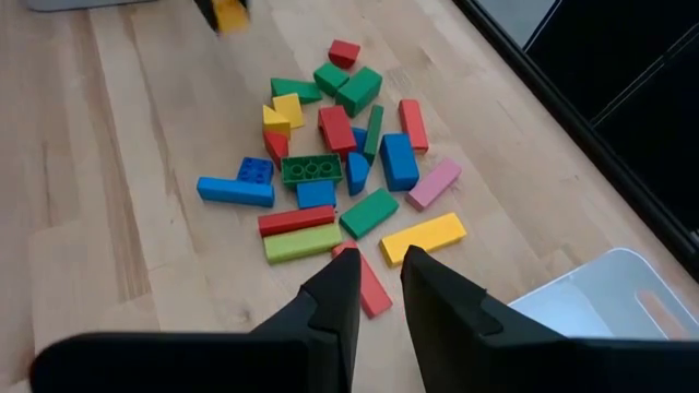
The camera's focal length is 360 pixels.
* **depth reading for the surface at 320,218:** 353 mm
* **depth to the surface at 142,301:** 319 mm
* **the surface at 459,262 depth:** 374 mm
* **the surface at 324,16 distance from lens:** 538 mm
* **range offset the surface at 336,58 behind the surface at 528,308:** 123 mm
